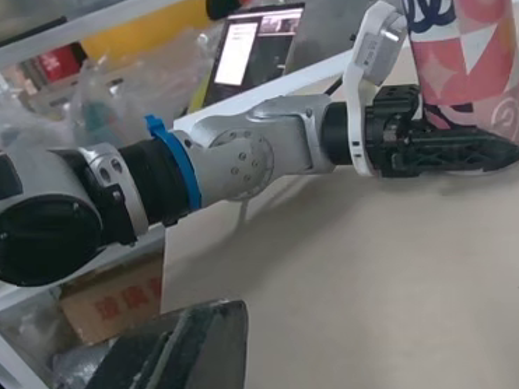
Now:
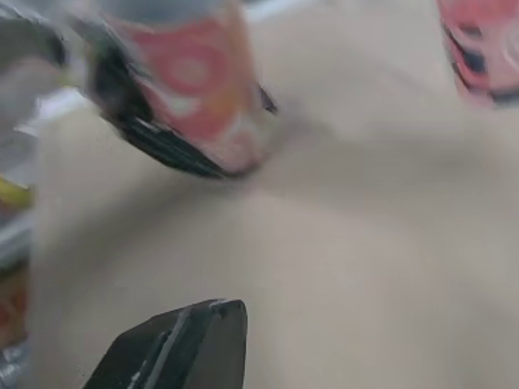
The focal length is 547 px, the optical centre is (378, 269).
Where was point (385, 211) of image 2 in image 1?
[508, 263]
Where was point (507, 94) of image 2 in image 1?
out of view
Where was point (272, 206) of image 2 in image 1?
[392, 244]
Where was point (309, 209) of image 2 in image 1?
[430, 251]
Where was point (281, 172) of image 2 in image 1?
[402, 211]
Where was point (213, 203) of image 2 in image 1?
[334, 235]
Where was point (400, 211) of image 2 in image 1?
out of view
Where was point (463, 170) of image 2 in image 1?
out of view
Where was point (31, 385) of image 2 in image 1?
out of view
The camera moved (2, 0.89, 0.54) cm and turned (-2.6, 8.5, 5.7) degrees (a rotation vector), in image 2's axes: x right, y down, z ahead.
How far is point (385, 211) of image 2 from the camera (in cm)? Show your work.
In image 1: (508, 263)
Lens distortion: small
Corrected for the turn = (508, 263) rotated by (2.6, -8.5, -5.7) degrees = (422, 230)
Disparity in x = 422 - 385 = 37 px
Pixels from centre = 422 - 378 = 44 px
Depth = (focal length * move right - pixels from centre * move ahead) / disparity = (547 * 2 - 44 * 0.54) / 37 = (1094 - 23.76) / 37 = 1070.24 / 37 = 28.9 cm
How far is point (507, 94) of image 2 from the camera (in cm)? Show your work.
In image 1: out of view, so can't triangulate
Estimated depth ~ 33.7 cm
